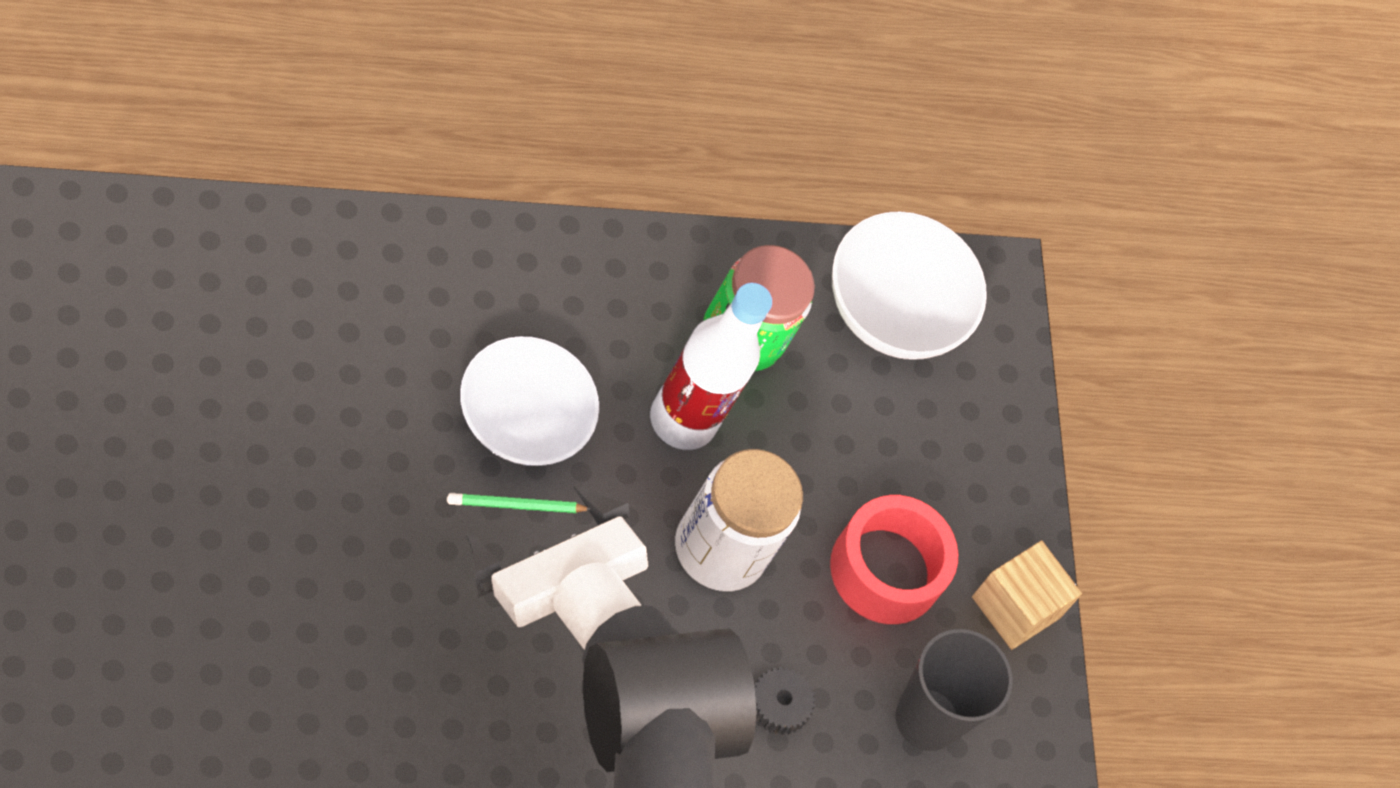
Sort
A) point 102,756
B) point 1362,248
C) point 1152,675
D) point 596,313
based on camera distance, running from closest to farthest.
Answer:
point 102,756
point 596,313
point 1152,675
point 1362,248

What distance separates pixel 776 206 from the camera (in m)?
4.227

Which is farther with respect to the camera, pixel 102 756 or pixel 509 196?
pixel 509 196

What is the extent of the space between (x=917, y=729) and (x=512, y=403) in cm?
44.3

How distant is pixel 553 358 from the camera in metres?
3.330

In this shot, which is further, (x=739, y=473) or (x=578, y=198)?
(x=578, y=198)

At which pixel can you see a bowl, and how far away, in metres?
[529, 401], 3.329 metres

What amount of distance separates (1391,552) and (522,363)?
1.296 meters

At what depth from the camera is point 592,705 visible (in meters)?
3.005

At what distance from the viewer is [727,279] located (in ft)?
10.940

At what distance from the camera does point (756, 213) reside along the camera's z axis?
13.834 feet

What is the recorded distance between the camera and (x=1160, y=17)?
4.467 m

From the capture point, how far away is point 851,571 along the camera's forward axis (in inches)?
129.69

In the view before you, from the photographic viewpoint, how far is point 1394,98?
4502mm

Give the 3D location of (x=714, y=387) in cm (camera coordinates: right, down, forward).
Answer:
(1.2, -0.5, 324.3)

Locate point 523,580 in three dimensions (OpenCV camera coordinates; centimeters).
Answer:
(-14.0, 14.8, 308.3)

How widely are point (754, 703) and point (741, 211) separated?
4.323 ft

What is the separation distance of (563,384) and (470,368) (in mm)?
88
